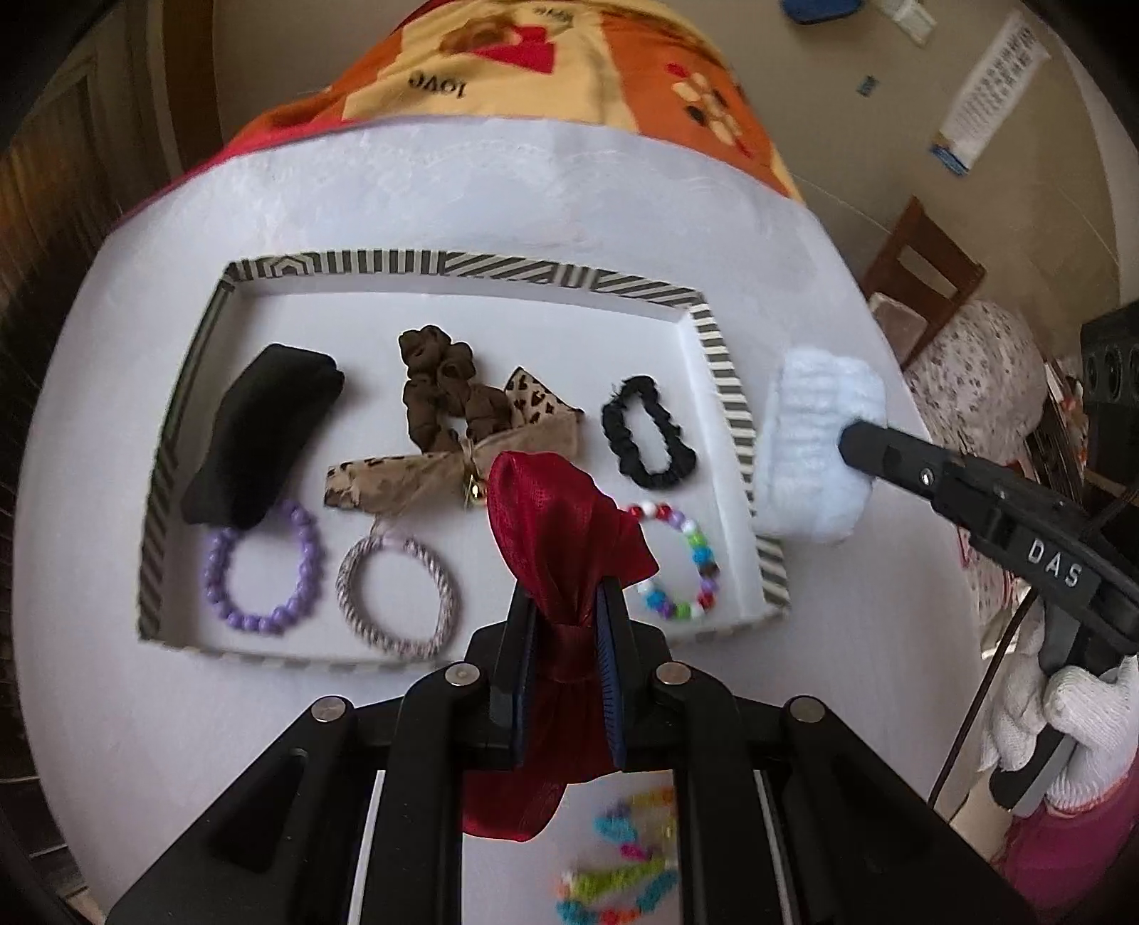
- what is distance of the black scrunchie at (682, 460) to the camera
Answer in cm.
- It's roughly 25.0 cm from the lens.
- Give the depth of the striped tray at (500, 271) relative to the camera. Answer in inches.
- Maybe 10.0 in.
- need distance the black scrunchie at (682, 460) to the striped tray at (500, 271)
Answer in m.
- Roughly 0.163 m.
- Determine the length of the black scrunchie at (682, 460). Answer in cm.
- I'd guess 6.6 cm.
